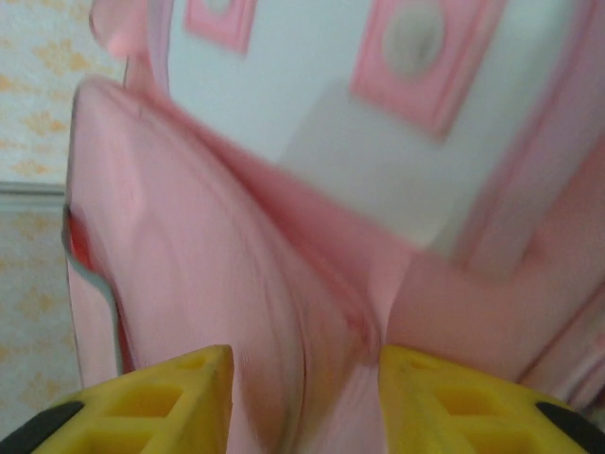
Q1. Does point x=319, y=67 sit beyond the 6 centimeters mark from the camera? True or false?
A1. True

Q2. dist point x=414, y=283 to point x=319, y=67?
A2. 5.1 centimeters

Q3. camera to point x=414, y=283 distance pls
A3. 7.9 centimeters

